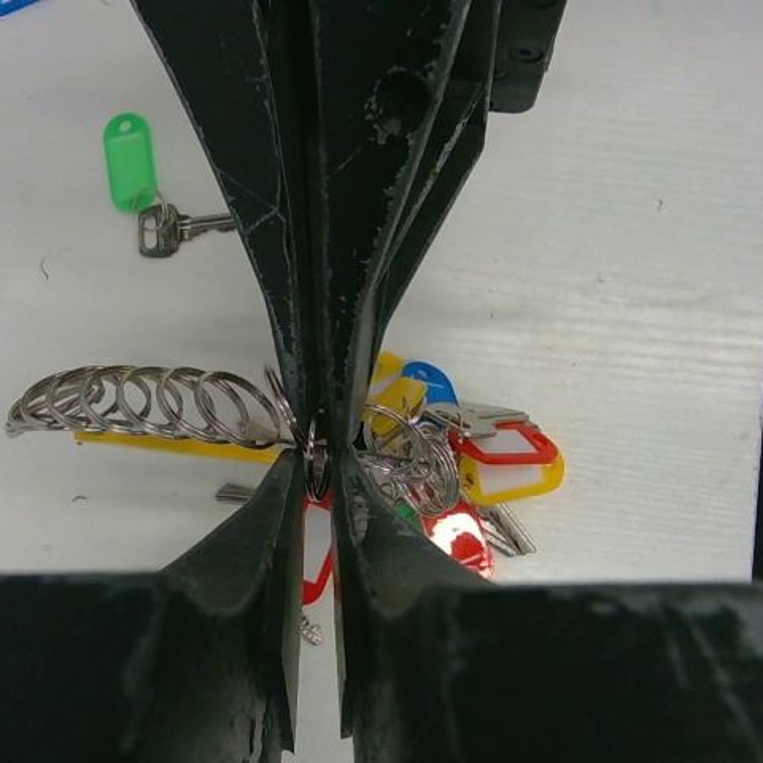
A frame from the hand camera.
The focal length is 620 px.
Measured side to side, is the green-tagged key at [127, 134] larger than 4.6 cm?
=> no
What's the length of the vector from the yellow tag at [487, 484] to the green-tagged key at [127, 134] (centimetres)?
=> 21.8 cm
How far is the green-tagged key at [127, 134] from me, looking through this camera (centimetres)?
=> 28.0 cm
